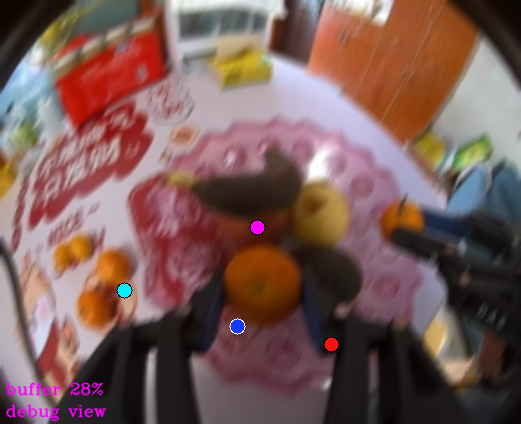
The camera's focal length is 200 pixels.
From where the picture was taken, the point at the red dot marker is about 0.062 m away.
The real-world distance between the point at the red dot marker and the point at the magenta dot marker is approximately 0.117 m.
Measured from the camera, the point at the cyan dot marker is 0.180 m away.
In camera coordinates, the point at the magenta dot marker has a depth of 0.168 m.
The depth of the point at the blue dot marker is 0.148 m.
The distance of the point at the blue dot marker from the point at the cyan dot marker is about 0.139 m.
